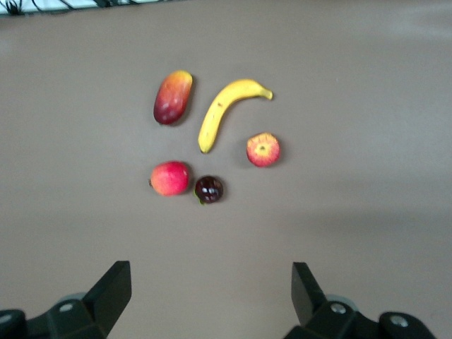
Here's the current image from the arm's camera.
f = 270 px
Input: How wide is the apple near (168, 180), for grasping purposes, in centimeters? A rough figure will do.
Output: Best guess: 8 centimeters.
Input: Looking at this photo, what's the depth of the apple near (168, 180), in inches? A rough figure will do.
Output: Roughly 22 inches from the viewpoint.
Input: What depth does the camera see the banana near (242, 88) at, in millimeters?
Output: It's about 560 millimeters away.
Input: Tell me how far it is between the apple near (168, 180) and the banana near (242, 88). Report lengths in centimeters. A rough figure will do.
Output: 24 centimeters or so.
